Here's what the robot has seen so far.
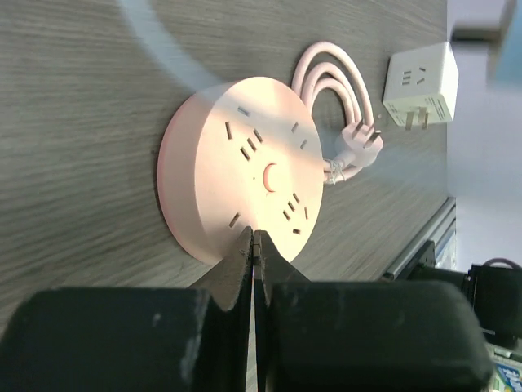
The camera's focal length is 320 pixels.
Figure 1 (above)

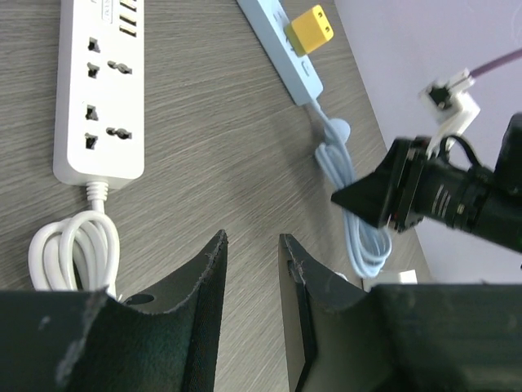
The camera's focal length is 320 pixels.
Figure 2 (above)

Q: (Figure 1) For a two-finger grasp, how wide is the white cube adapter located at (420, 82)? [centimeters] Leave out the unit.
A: 8.3
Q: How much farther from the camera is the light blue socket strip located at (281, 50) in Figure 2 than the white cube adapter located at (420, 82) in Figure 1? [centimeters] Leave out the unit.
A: 7.7
